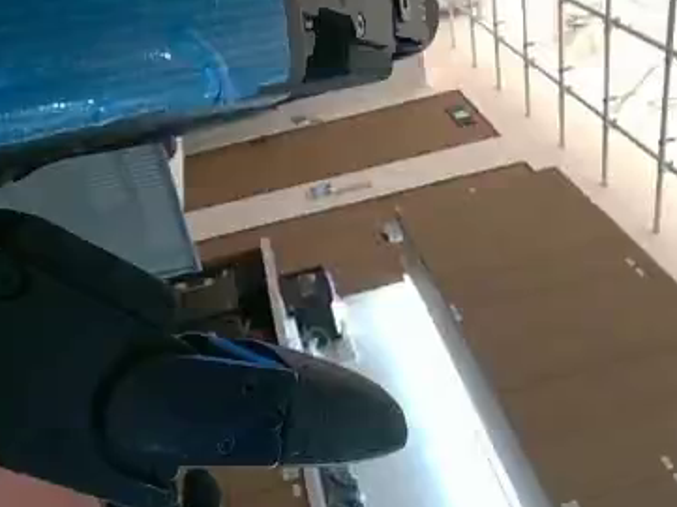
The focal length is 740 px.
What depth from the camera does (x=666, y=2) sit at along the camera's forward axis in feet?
11.660

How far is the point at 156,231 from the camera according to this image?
1080 millimetres

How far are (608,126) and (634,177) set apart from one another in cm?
34.7

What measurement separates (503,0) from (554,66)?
0.692 meters

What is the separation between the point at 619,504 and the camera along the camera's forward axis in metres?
2.353

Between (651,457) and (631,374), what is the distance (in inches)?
15.22

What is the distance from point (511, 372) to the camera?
2885mm

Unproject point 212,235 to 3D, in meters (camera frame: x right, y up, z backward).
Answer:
(-0.717, 0.101, -4.168)

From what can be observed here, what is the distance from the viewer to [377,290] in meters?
3.658

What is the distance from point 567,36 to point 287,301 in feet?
7.726

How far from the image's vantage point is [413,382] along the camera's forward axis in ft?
10.414

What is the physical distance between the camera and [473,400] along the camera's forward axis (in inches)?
118.38

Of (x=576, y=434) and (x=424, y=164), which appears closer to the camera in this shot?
(x=576, y=434)

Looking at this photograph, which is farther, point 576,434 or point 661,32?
point 661,32

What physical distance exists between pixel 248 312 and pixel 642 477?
1.900m

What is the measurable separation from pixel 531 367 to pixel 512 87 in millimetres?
2753

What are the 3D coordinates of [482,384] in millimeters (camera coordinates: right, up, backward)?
(558, -507, -2883)

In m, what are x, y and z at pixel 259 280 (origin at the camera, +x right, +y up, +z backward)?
(-0.406, -0.139, -3.766)

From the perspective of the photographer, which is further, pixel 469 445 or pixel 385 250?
pixel 385 250

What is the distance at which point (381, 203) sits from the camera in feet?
13.866

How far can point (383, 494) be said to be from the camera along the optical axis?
2.733 meters
